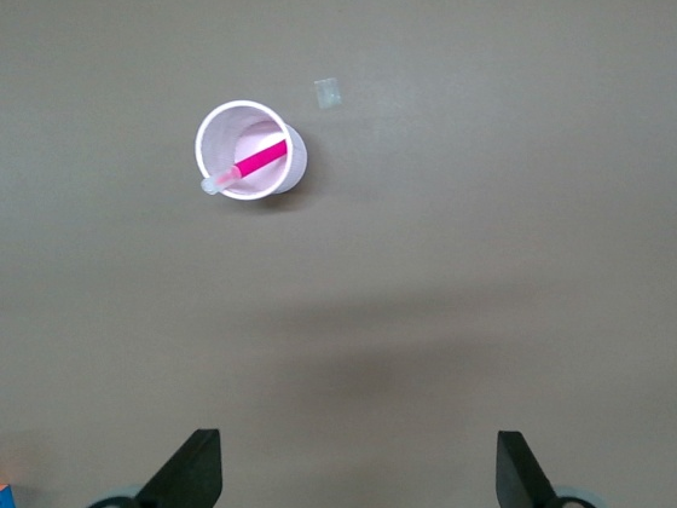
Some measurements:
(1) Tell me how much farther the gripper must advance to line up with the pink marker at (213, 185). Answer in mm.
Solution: 263
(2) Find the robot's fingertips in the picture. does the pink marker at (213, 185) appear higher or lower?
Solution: higher
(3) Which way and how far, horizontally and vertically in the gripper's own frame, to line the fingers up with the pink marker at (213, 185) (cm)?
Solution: left by 14.8, then up by 11.0
